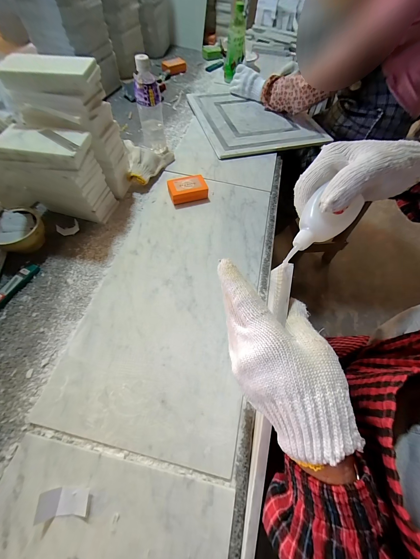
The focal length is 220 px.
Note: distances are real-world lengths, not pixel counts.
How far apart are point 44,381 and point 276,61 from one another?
5.260 ft

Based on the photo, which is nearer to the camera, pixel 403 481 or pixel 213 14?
pixel 403 481

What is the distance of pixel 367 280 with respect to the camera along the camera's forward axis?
143.9 cm

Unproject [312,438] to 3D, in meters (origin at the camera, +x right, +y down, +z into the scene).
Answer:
(0.069, 0.107, 0.146)

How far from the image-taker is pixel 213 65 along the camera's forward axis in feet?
3.452

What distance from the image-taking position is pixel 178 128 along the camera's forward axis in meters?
0.761

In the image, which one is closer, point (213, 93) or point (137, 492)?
point (137, 492)

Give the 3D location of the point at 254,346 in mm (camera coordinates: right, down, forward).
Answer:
(35, 52, 171)

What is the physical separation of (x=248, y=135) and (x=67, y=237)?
0.614 metres

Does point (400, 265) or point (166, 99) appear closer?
point (166, 99)

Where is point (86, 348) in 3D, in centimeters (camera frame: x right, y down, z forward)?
(-20.8, 11.6, 36.7)

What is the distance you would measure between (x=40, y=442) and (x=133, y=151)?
0.638 m

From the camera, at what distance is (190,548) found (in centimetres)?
26.5

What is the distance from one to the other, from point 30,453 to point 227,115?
0.992 meters

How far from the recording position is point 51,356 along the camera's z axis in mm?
367

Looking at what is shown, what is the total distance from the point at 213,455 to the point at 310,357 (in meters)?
0.251

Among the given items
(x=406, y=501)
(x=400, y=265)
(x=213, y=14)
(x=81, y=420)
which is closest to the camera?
(x=406, y=501)

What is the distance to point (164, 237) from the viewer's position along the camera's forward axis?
50.0cm

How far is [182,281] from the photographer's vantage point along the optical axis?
0.444 m

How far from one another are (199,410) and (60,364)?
0.781 feet

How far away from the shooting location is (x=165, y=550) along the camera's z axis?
0.858ft

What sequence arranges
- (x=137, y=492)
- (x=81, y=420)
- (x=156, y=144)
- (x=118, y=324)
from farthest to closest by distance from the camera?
1. (x=156, y=144)
2. (x=118, y=324)
3. (x=81, y=420)
4. (x=137, y=492)

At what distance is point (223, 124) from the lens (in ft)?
2.403
